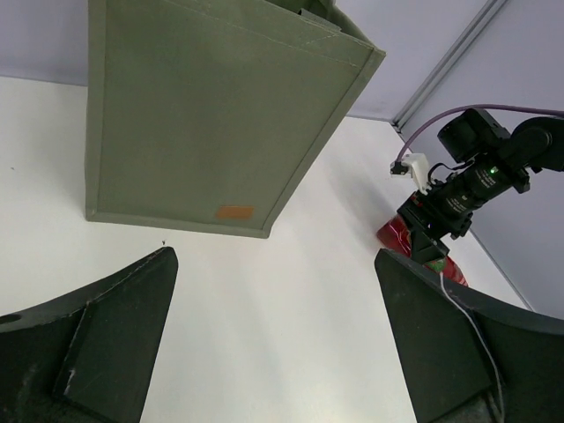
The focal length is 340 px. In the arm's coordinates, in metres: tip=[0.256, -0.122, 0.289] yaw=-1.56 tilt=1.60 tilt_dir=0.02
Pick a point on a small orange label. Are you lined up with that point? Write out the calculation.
Small orange label: pixel (227, 211)
Going straight down, the gripper lands at: (171, 404)
Gap right in the picture ≈ 0.019 m
Gap up in the picture ≈ 0.232 m
Picture right, in the arm's axes = (cos(yaw), sin(yaw)) = (cos(-1.56), sin(-1.56)) = (0.011, -1.000)
Picture up, in the arm's axes = (-sin(yaw), cos(yaw)) = (1.000, 0.011)
Move = gap right · picture right + gap up · picture up = 0.019 · (0.011, -1.000) + 0.232 · (1.000, 0.011) = (0.232, -0.016) m
New position = tip + move = (0.256, -0.122) + (0.232, -0.016) = (0.488, -0.138) m
Distance to move = √(0.232² + (-0.016)²) = 0.233 m
Lined up (within 0.02 m)? 0.233 ≥ 0.02, so no
